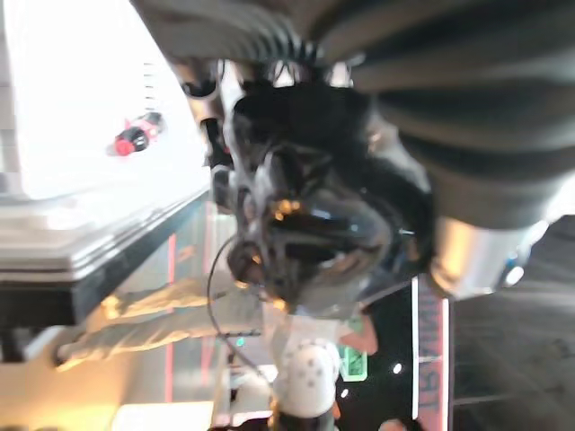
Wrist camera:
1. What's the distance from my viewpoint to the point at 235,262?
10.3 cm
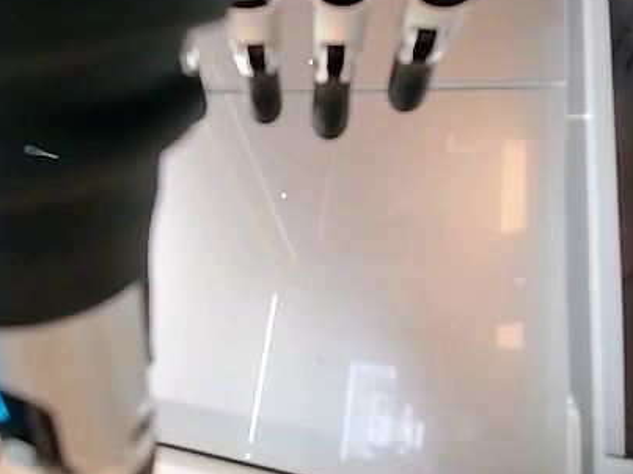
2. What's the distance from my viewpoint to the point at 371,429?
50.2 cm
